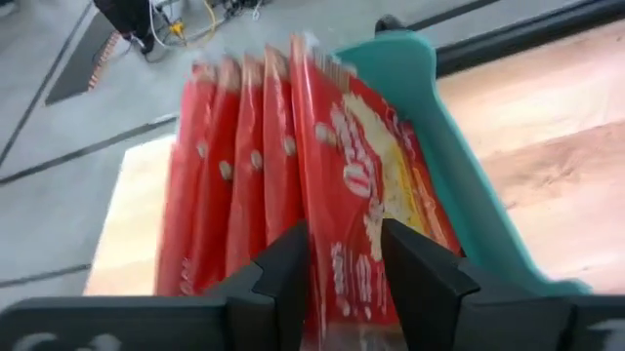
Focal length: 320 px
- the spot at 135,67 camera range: 81.7in.
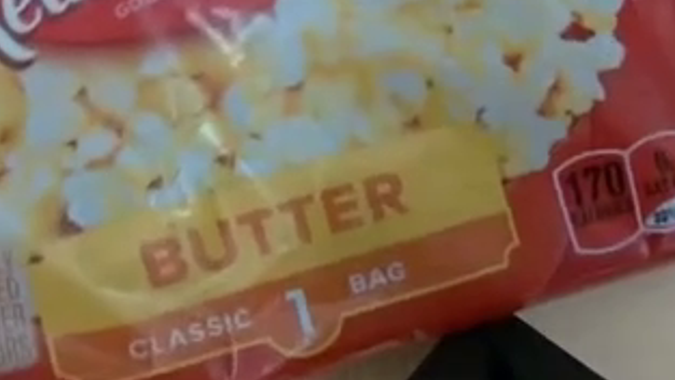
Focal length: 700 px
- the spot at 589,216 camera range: 3.5in.
